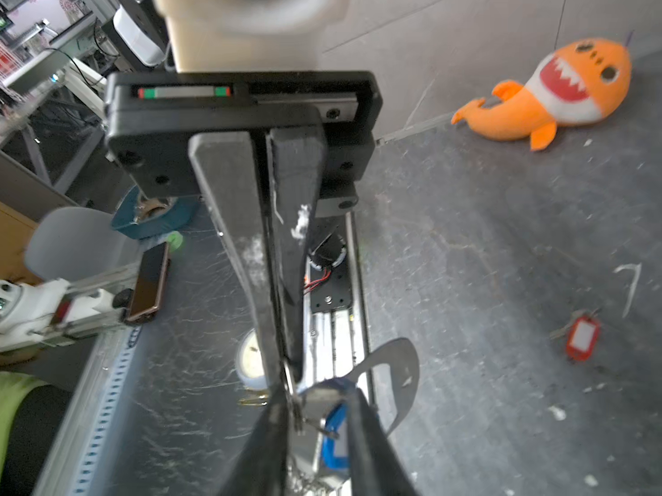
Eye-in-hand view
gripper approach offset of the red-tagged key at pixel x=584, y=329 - 19.0 centimetres
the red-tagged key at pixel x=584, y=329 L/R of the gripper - right
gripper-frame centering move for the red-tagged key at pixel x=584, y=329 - 30.6 centimetres right, then 16.0 centimetres down
